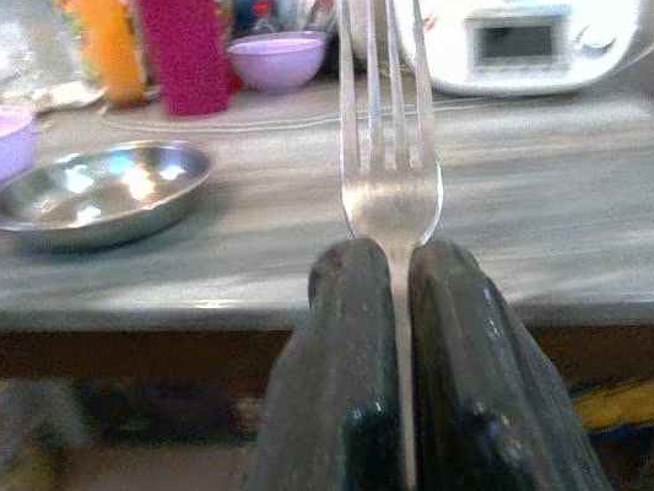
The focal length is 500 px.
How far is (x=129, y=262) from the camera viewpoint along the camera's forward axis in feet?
1.04

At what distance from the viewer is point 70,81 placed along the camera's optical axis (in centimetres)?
79.7

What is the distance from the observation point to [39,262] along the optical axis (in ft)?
1.07

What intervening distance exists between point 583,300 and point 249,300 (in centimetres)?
17.6

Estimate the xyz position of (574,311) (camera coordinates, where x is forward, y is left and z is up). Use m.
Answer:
(0.252, -0.128, -0.034)

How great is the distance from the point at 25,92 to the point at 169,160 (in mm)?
450

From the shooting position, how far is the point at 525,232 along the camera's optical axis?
12.21 inches

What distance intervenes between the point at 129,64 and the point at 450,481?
0.70 metres

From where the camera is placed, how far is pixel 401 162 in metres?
0.13

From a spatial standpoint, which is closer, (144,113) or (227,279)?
(227,279)

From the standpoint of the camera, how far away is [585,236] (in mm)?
301

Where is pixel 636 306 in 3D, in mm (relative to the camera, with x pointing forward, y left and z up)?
(248, -159, -31)

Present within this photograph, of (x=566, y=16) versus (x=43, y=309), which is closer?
(x=43, y=309)

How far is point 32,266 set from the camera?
32.1cm

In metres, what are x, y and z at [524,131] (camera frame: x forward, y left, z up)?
(0.481, -0.196, 0.113)

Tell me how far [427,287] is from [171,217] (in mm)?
291

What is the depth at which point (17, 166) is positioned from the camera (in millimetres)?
377

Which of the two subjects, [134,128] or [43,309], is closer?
[43,309]

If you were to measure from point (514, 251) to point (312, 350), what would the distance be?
0.831 ft

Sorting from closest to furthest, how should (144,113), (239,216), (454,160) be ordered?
(239,216) < (454,160) < (144,113)

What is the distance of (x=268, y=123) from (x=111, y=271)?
311 mm

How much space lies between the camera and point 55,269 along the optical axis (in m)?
0.32

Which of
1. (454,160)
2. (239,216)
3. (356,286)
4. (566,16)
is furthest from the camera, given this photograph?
(566,16)
